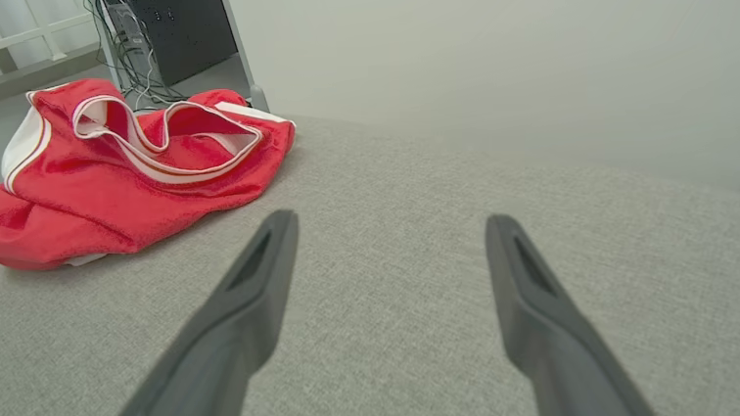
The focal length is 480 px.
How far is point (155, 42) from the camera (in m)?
1.98
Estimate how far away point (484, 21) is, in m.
0.68
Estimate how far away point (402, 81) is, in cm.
83.1
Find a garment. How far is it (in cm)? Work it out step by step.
Position in the image: (114, 166)
Opposite edges: (1, 169), (264, 191)
Apparent size = sqrt((264 - 1)^2 + (191 - 169)^2) = 264 px
Physical size ≈ 19.8 cm
Depth = focal length * physical size / apparent size = 480 * 19.8 / 264 = 36.0 cm
